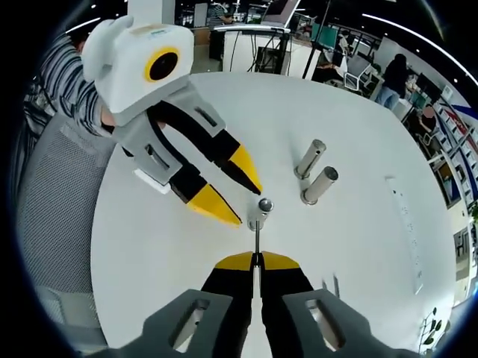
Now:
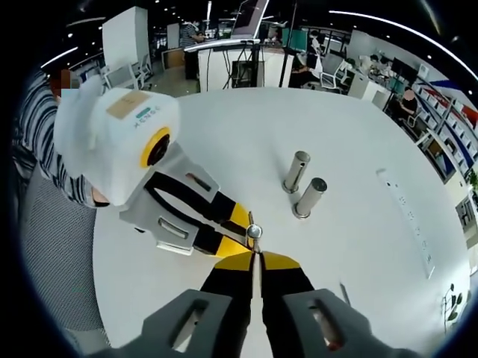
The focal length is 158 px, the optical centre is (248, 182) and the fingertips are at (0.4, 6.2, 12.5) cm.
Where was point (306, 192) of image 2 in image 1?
[317, 180]
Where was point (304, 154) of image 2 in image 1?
[321, 143]
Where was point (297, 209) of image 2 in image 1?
[305, 195]
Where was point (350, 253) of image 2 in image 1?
[348, 249]
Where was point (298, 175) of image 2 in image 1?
[311, 162]
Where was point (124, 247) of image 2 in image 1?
[127, 202]
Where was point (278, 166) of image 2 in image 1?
[292, 153]
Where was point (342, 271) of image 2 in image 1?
[337, 265]
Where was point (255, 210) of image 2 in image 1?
[266, 189]
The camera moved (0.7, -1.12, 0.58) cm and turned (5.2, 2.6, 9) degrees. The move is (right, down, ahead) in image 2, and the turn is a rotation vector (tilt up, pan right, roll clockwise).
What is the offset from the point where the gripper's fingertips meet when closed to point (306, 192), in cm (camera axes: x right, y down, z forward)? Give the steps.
In image 1: (317, 180)
Lens distortion: small
With the camera's turn undone = (317, 180) rotated by (-5.2, -2.6, -9) degrees = (309, 184)
Disparity in y = 184 - 192 = -8 px, too small to triangulate
Depth ≈ 17.0 cm
Right of the camera ≈ 6.5 cm
Down from the camera ≈ 1.2 cm
From the fingertips = (right, down, depth) - fingertips = (6.5, 1.2, 17.0) - (0.4, 6.2, 12.5) = (6.1, -5.0, 4.5) cm
Between the fingers? no
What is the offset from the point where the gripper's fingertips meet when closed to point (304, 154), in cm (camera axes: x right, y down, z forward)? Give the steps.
In image 1: (321, 143)
Lens distortion: small
With the camera's turn undone = (321, 143) rotated by (-5.2, -2.6, -9) degrees = (306, 149)
Disparity in y = 149 - 154 = -5 px, too small to triangulate
Depth ≈ 18.1 cm
Right of the camera ≈ 6.7 cm
Down from the camera ≈ -3.4 cm
From the fingertips = (right, down, depth) - fingertips = (6.7, -3.4, 18.1) - (0.4, 6.2, 12.5) = (6.3, -9.6, 5.6) cm
Between the fingers? no
